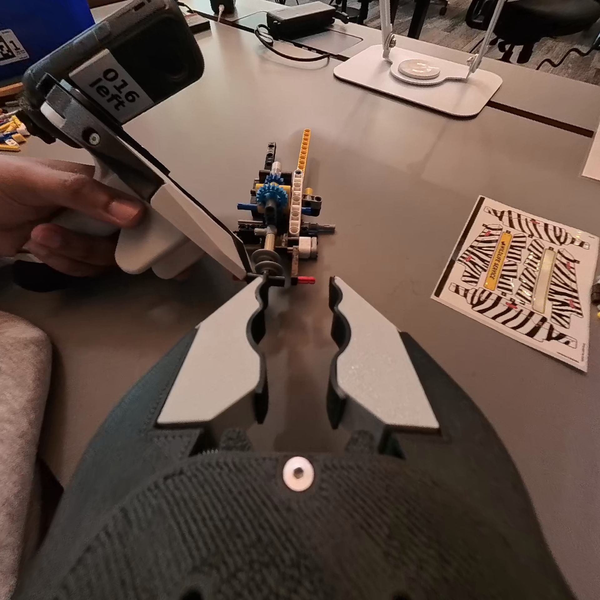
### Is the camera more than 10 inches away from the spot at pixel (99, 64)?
nope

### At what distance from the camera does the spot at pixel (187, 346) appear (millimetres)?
85 millimetres

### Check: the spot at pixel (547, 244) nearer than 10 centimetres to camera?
nope

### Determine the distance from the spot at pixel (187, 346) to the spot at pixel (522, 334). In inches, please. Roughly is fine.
9 inches

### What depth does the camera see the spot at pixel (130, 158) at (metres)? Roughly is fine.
0.13 metres

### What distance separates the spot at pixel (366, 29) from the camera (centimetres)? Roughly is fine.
50 centimetres

